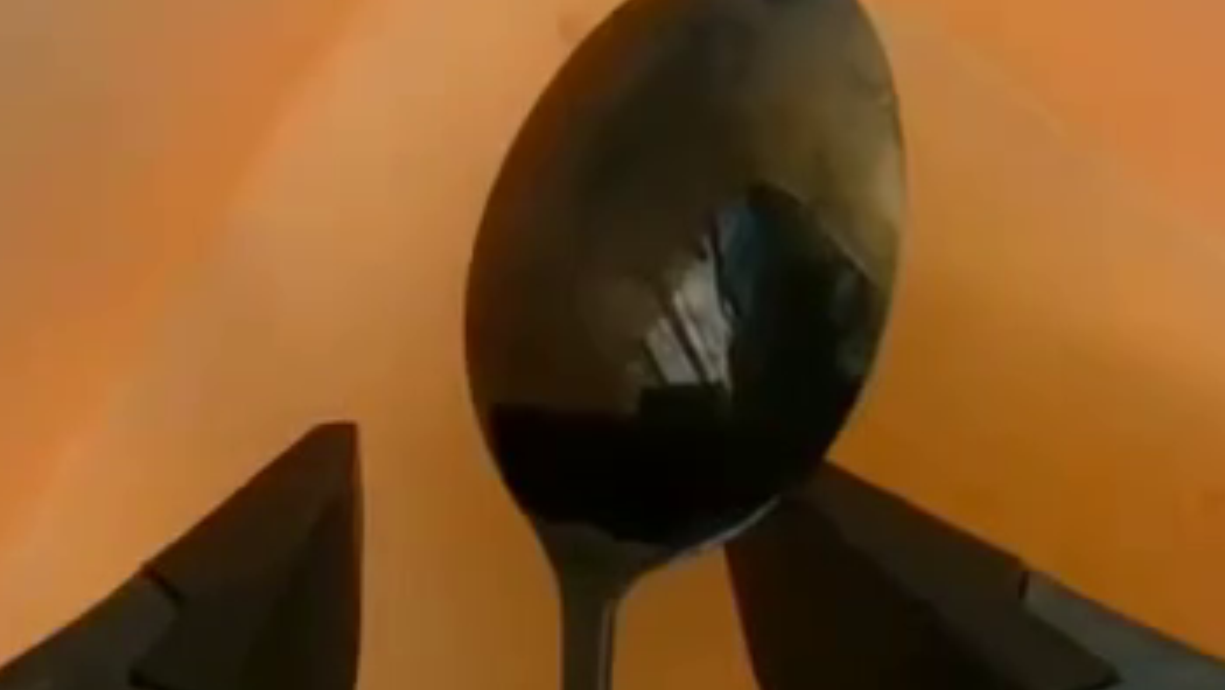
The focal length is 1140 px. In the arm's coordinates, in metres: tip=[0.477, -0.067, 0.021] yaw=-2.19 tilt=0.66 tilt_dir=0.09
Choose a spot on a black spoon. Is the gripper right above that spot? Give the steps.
Black spoon: at (687, 246)
Going straight down, the gripper lands at: (575, 469)
Error right in the picture ~ 0.017 m
Error up in the picture ~ 0.017 m
Picture right, in the arm's axes = (cos(yaw), sin(yaw)) = (cos(-2.19), sin(-2.19)) = (-0.580, -0.814)
Picture up, in the arm's axes = (-sin(yaw), cos(yaw)) = (0.814, -0.580)
Move = error right * picture right + error up * picture up = 0.017 * (-0.580, -0.814) + 0.017 * (0.814, -0.580) = (0.004, -0.024) m
Target = tip + move = (0.477, -0.067) + (0.004, -0.024) = (0.481, -0.091) m
Length of the move = sqrt(0.004**2 + (-0.024)**2) = 0.024 m
Lined up (within 0.02 m)? 0.024 >= 0.02, so no
